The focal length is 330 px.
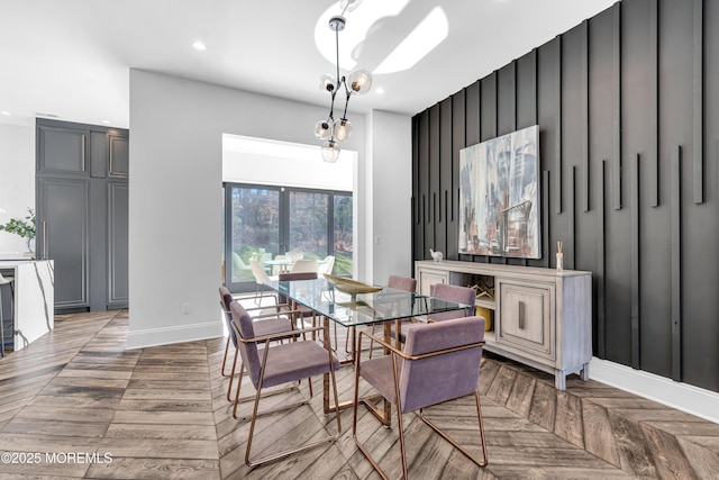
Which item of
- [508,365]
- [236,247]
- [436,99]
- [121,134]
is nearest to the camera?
[508,365]

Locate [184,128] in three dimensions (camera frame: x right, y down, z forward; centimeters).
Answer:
(-200, -127, 379)

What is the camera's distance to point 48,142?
4.99m

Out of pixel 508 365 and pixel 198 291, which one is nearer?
pixel 508 365

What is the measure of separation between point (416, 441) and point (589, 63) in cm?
324

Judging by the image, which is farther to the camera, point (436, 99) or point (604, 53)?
point (436, 99)

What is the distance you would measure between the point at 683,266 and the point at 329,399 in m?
2.59

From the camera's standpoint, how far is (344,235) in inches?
303

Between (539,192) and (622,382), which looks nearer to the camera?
(622,382)

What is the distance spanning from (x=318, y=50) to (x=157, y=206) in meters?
2.39

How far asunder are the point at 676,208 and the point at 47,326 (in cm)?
643

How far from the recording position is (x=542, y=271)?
9.31ft

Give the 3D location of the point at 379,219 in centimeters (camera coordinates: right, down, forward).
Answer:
(29, -29, 482)

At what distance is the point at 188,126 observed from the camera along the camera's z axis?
3809 millimetres

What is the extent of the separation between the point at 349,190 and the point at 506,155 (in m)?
4.67

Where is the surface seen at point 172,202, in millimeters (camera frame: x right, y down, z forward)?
(-2104, -417, 3730)

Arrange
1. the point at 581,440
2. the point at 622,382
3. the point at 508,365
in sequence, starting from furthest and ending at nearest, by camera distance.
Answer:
the point at 508,365 > the point at 622,382 > the point at 581,440

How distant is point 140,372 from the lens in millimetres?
2908

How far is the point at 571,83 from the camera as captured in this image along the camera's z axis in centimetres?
296

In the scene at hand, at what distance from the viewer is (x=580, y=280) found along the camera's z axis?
104 inches

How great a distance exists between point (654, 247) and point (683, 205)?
1.10ft

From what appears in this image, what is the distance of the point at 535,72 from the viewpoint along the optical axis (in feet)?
10.6

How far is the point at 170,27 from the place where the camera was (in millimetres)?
2877
